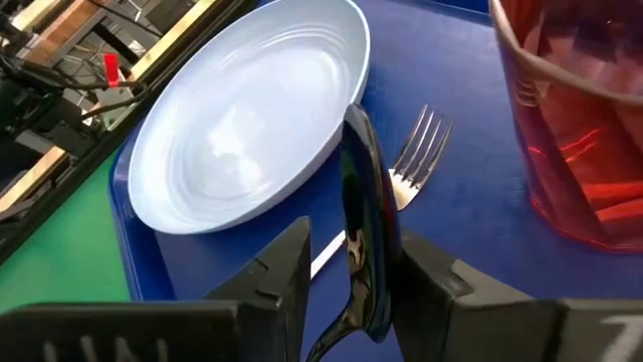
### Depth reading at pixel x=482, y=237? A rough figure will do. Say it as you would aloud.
sixteen centimetres

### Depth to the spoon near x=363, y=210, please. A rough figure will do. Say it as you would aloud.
eight centimetres

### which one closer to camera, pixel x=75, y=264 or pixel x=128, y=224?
pixel x=128, y=224

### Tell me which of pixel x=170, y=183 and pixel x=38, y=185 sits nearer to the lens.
pixel x=170, y=183

